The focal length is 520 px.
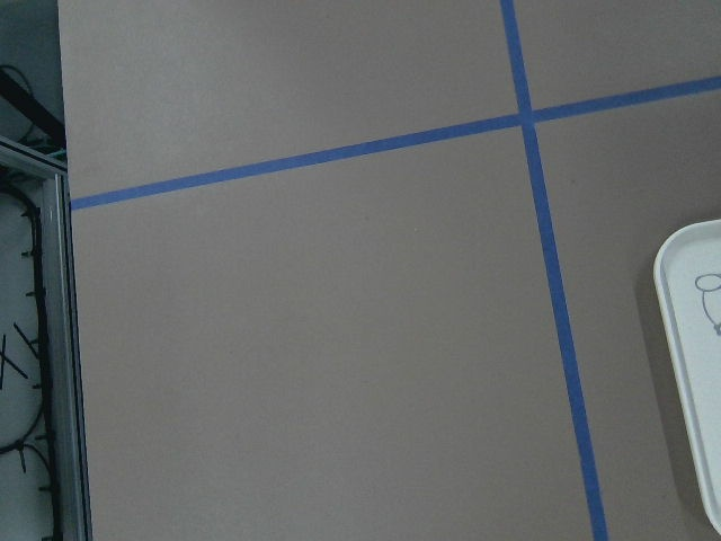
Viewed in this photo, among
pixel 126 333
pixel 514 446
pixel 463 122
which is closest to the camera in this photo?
pixel 514 446

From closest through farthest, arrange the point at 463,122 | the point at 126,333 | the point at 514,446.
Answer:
the point at 514,446, the point at 463,122, the point at 126,333

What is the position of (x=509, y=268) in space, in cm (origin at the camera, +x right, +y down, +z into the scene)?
(11.3, -0.4, 39.7)

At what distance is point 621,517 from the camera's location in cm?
36.3

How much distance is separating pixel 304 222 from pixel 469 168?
13.9 cm

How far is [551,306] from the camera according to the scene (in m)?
0.389

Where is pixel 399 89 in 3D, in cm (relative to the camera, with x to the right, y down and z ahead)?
(3.1, -15.1, 43.1)

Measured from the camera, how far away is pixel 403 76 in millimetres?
431

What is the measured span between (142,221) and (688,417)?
1.476ft

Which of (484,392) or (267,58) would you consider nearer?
(484,392)

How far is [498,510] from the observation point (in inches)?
14.87

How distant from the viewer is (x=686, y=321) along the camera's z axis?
1.213 feet

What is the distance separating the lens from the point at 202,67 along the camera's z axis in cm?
46.5

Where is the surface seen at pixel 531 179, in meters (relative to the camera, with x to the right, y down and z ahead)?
(0.131, -0.072, 0.403)

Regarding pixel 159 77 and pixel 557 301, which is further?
pixel 159 77

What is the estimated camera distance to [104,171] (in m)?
0.469

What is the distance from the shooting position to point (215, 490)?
1.364ft

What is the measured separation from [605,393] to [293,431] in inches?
9.20

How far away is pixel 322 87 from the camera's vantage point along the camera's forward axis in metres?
0.443

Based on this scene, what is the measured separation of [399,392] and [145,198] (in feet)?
0.900

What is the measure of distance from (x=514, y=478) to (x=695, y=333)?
0.164 metres

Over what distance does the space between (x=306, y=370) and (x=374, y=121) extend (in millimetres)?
210

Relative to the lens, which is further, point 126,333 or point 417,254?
point 126,333
